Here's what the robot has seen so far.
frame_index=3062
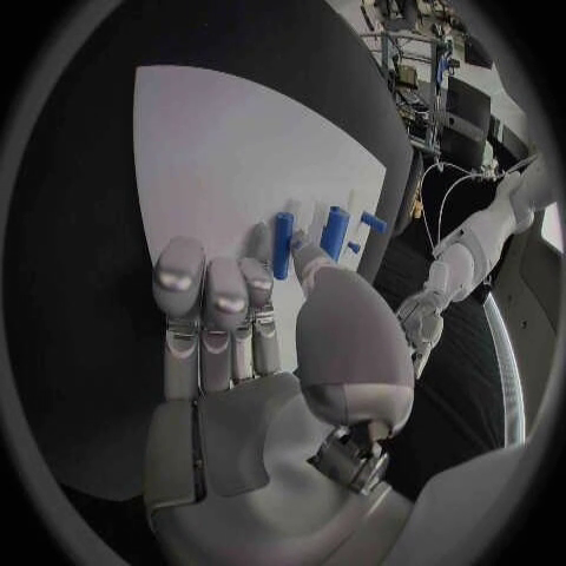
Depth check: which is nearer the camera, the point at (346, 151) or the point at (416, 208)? the point at (346, 151)
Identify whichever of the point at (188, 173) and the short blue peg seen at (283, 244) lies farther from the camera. the short blue peg seen at (283, 244)
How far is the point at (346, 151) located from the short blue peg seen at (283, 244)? 0.126 m
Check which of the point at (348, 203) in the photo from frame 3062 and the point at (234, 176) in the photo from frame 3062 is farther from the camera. the point at (348, 203) in the photo from frame 3062
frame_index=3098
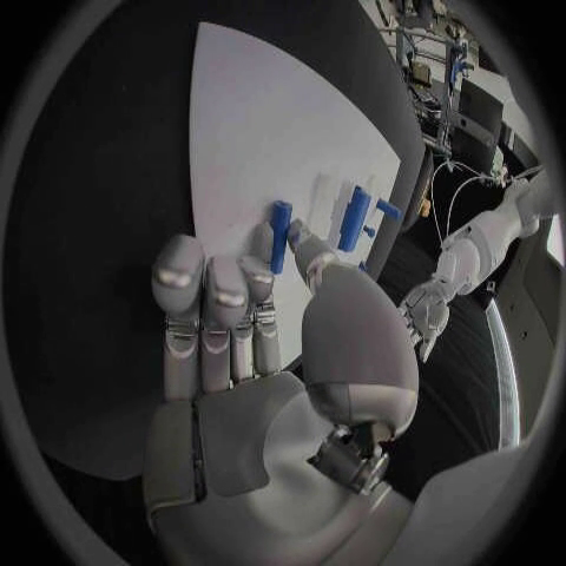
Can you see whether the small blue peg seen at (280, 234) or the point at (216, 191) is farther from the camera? the small blue peg seen at (280, 234)
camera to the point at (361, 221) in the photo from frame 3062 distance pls 0.251 m
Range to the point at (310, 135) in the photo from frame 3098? 0.110 m
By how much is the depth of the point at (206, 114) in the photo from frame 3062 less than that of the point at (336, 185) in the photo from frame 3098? 0.092 m
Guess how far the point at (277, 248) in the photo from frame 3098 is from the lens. 0.135 m
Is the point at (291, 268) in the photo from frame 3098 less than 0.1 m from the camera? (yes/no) no
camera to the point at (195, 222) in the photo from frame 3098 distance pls 0.094 m
